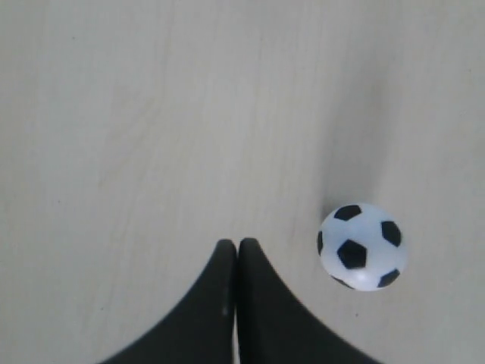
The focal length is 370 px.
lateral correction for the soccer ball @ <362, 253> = Right
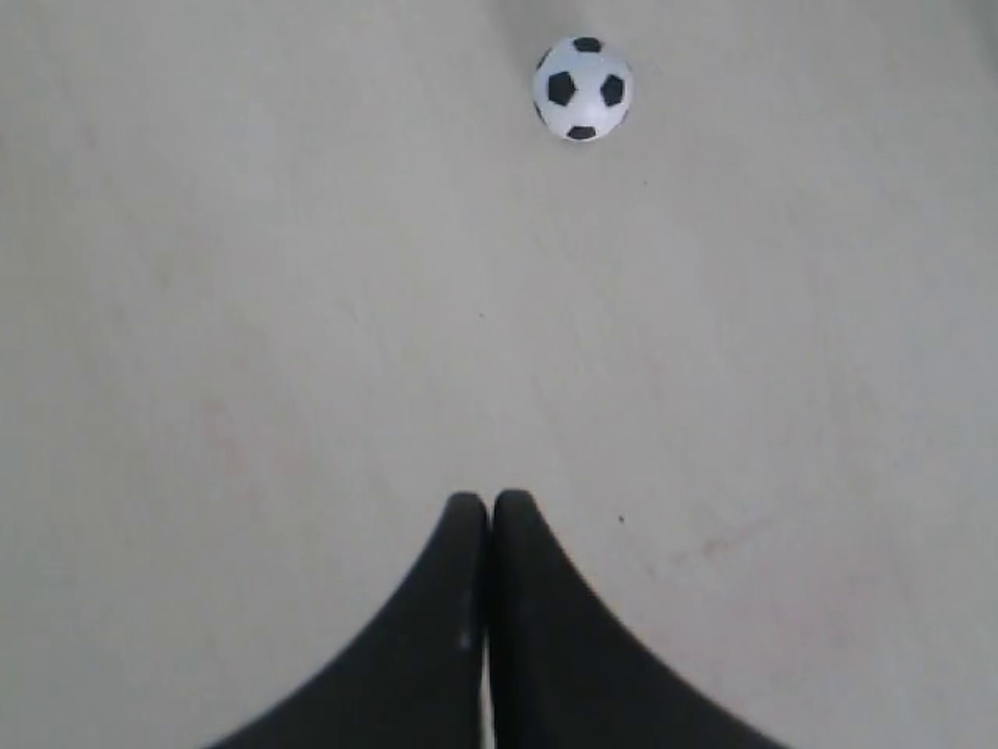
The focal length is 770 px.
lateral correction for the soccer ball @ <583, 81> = Right
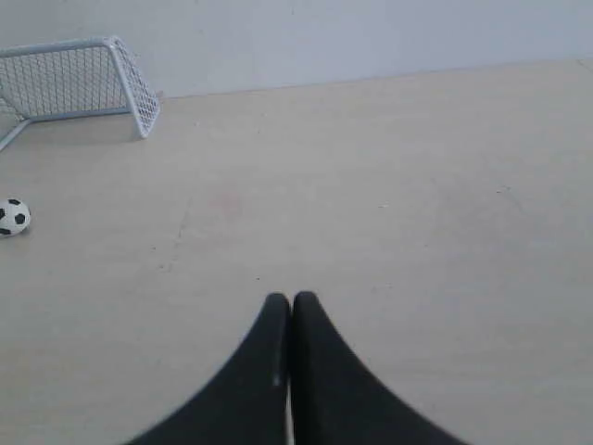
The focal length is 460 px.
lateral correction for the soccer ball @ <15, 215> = Left
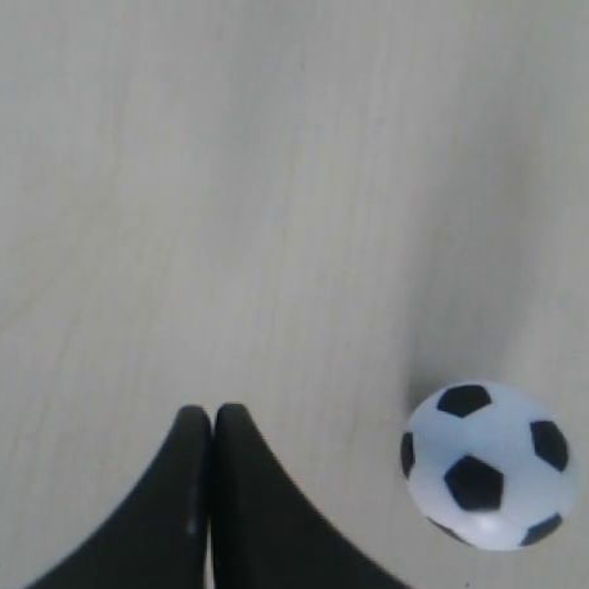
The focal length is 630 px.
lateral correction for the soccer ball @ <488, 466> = Right
